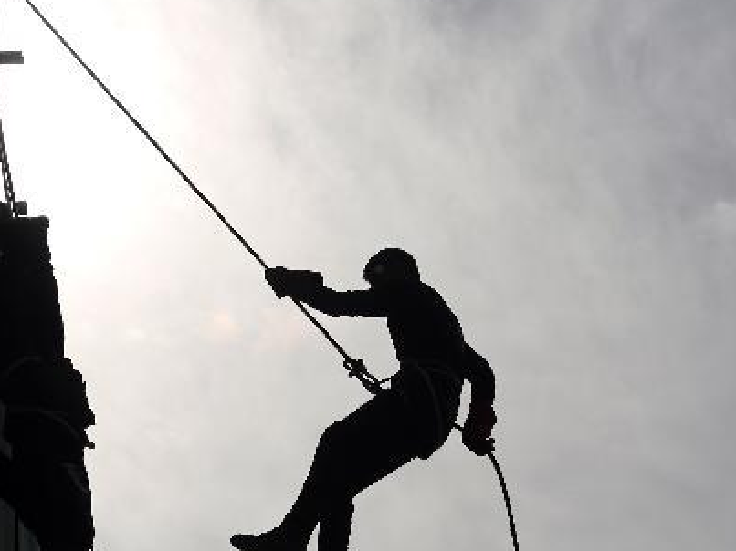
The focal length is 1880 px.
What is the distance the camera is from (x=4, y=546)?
9.56 m

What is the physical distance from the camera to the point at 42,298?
945cm

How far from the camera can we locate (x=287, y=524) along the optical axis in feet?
31.8

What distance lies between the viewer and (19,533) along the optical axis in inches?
399

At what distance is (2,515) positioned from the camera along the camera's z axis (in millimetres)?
9508

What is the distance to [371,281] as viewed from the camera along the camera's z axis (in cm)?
1001

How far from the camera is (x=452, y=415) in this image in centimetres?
997

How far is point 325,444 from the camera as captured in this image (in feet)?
32.4
